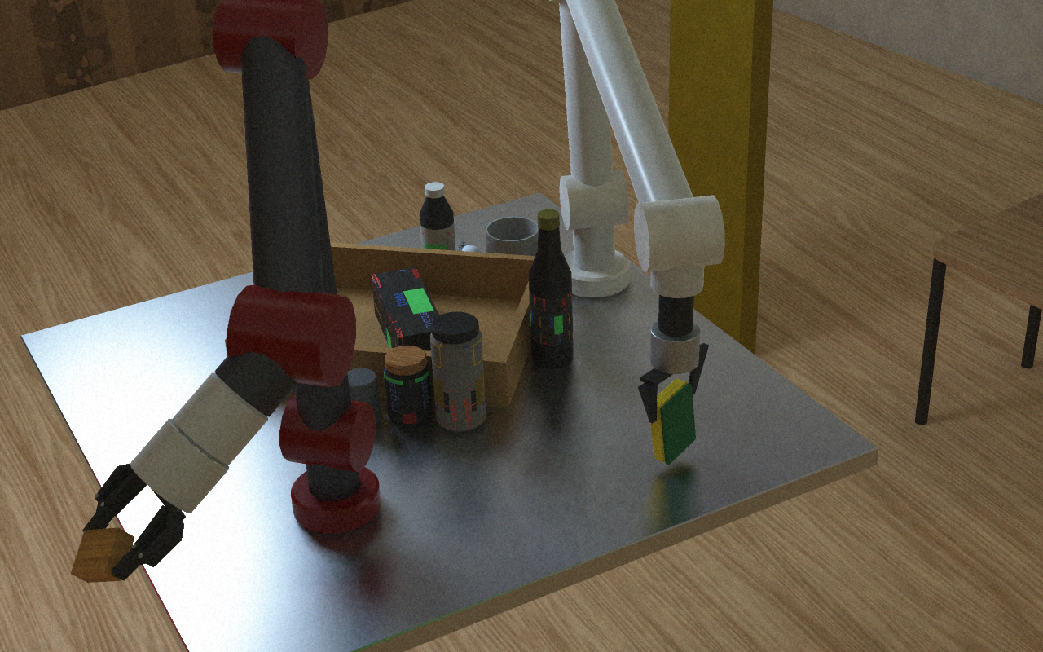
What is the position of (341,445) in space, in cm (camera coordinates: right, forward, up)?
(-21.3, 182.7, -14.1)

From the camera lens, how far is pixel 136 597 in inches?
123.40

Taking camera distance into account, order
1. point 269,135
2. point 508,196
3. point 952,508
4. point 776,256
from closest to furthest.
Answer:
point 269,135, point 952,508, point 776,256, point 508,196

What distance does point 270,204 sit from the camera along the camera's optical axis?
1447mm

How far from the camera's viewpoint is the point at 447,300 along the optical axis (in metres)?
2.37

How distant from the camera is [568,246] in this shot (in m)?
2.51

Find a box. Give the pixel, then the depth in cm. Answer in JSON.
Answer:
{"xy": [403, 308], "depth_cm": 221.4}

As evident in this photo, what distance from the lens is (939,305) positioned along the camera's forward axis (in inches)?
133.61

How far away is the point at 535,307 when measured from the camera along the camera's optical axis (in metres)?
2.15

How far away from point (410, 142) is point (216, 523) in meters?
3.21

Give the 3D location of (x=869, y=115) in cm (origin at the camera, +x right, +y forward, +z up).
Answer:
(114.2, 507.5, 69.2)

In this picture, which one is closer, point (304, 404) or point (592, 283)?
point (304, 404)

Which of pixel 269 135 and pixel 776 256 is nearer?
pixel 269 135

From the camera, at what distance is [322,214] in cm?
169.7

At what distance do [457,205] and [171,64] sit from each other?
5.416ft

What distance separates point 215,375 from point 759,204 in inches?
93.94

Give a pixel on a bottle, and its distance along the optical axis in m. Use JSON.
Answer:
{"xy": [550, 297], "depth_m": 2.133}

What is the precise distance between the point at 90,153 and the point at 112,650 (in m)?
2.43

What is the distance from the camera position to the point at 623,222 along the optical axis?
232.7 centimetres
